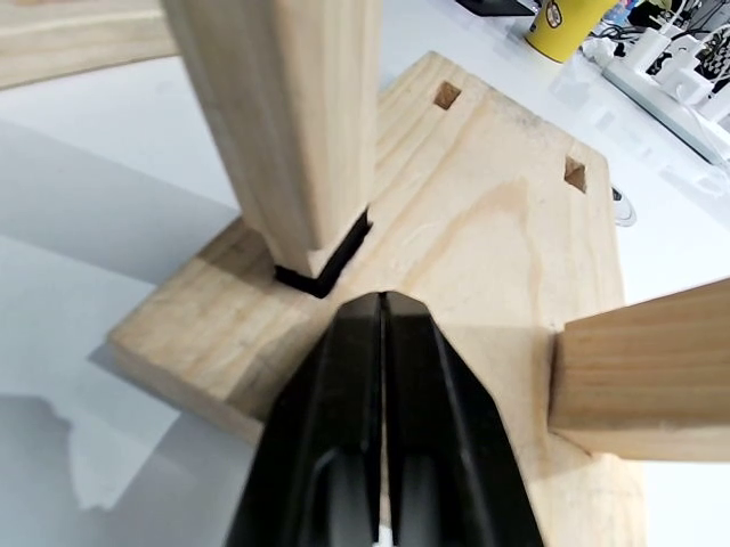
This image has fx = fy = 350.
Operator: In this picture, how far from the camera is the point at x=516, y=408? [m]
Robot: It's about 0.102m away.
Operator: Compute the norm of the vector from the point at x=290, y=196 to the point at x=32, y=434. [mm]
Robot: I'd say 87mm.
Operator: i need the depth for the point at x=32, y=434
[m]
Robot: Maybe 0.083m.
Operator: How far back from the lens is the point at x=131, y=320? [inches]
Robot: Estimated at 3.2in.
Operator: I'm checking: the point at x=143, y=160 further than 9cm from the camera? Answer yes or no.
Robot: yes
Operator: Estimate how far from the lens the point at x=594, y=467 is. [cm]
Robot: Roughly 10.0cm.
